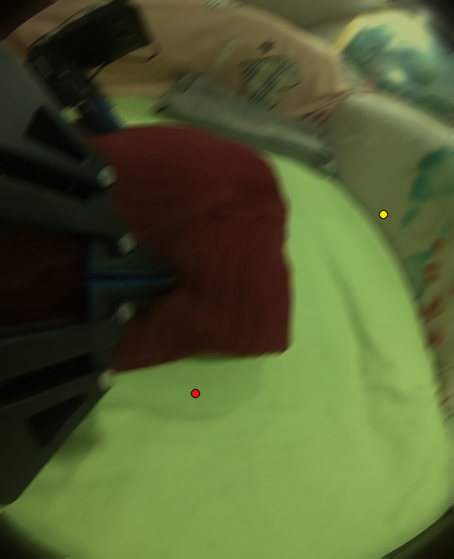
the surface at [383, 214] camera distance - 362 mm.
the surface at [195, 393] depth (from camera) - 118 mm.
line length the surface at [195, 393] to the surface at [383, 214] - 487 mm.
